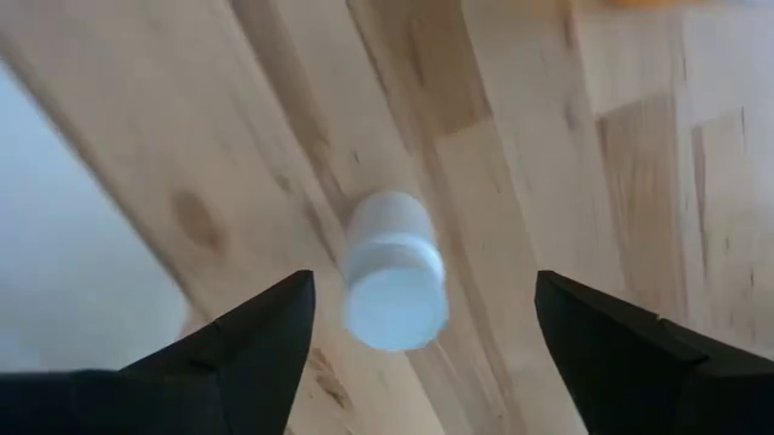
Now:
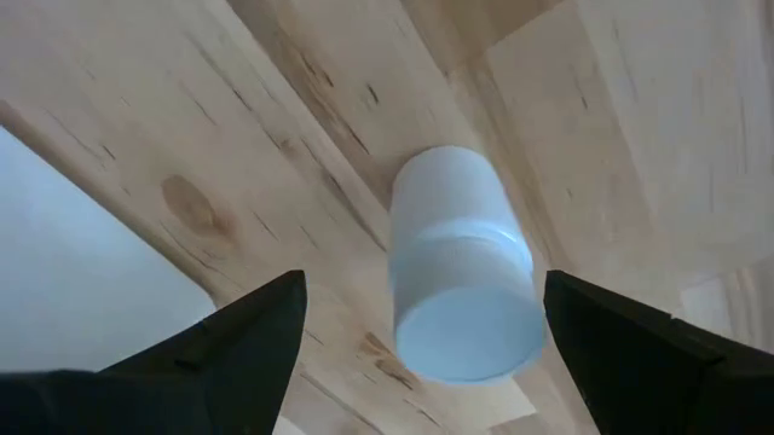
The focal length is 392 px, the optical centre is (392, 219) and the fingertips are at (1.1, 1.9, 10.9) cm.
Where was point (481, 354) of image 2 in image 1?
[404, 323]
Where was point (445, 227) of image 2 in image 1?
[388, 237]
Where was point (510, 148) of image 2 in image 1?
[444, 205]
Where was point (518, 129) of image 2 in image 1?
[451, 195]
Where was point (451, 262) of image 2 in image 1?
[390, 258]
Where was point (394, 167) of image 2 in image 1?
[357, 199]
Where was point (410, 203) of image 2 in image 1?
[365, 221]
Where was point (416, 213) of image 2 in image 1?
[369, 226]
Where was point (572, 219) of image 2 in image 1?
[485, 266]
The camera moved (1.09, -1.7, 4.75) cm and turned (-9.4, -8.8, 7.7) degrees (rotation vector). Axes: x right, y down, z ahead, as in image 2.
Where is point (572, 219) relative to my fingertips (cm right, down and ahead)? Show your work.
Same point in image 1: (485, 266)
Lens distortion: small
Corrected for the turn = (485, 266) rotated by (9.4, 8.8, -7.7) degrees = (552, 185)
Parallax in y = 185 - 219 = -34 px
Pixels from centre = 185 - 219 = -34 px
Depth = (focal length * move down - pixels from centre * move ahead) / parallax = (392 * (-1.7) - (-34) * 4.75) / (-34) = (-666.4 - (-161.5)) / (-34) = -504.9 / (-34) = 14.8 cm
Right of the camera = (x - centre x) * depth / focal length = (572 - 392) * 14.8 / 392 = 6.8 cm
Down from the camera = (y - centre y) * depth / focal length = (219 - 219) * 14.8 / 392 = 0.0 cm
Offset = (right, down, depth) - fingertips = (6.8, 0.0, 14.8) - (1.1, 1.9, 10.9) = (5.7, -1.9, 3.9) cm
Would closing now pinch that exact spot? no
